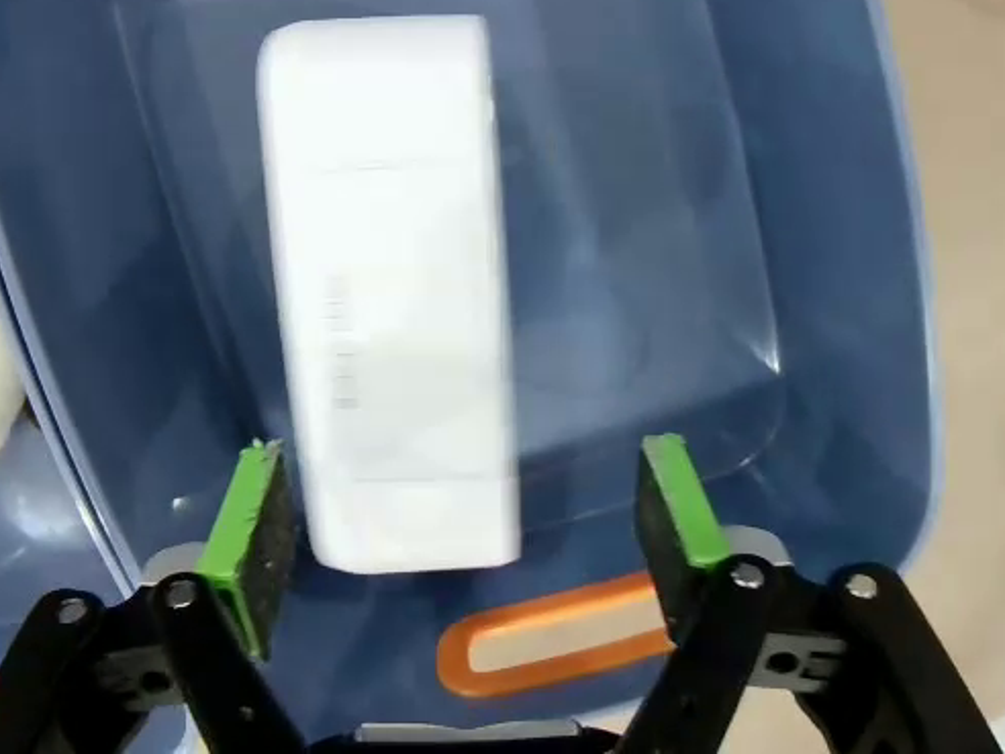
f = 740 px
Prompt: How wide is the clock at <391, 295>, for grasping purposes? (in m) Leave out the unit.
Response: 0.05

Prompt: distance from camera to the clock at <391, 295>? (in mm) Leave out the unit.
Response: 164

